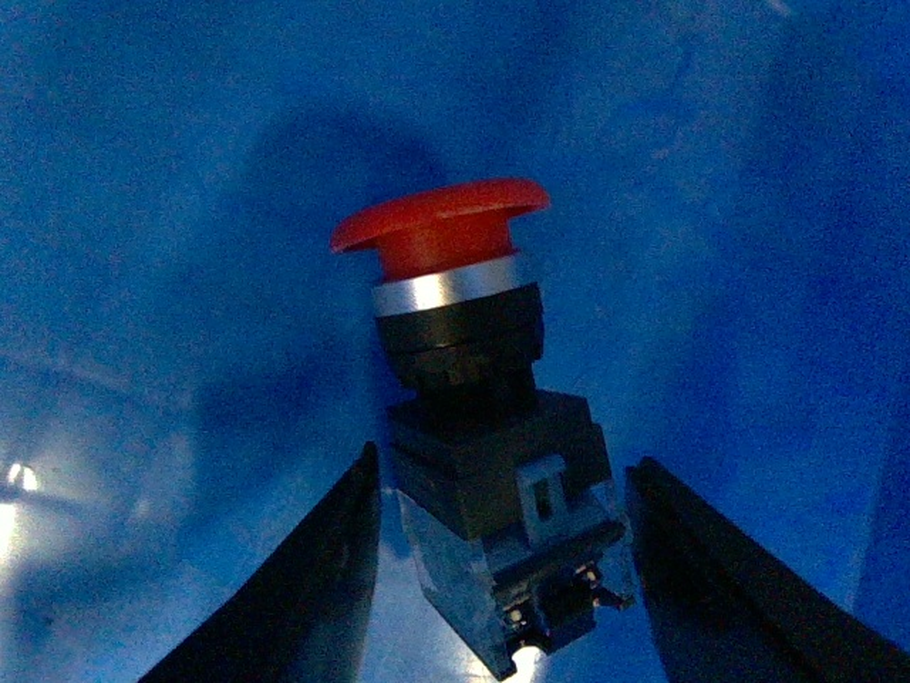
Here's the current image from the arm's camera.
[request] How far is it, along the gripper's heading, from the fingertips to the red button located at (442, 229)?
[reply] It's 1.3 cm.
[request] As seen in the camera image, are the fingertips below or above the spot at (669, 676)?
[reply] In the camera image, the fingertips are above the spot at (669, 676).
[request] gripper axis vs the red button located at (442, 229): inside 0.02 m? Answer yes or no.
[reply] no
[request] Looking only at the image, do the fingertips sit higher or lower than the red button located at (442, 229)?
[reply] In the image, the fingertips appear lower than the red button located at (442, 229).
